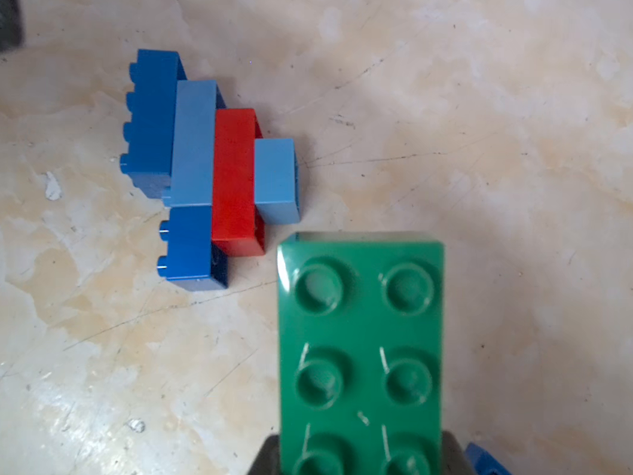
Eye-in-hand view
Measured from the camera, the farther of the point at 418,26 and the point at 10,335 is the point at 418,26.
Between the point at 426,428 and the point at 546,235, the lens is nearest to the point at 426,428.
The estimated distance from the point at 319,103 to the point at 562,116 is 0.151 m.
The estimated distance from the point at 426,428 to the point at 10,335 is 0.217 m.
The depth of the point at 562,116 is 0.237 m.
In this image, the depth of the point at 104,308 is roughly 0.215 m.
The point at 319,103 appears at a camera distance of 0.244 m.
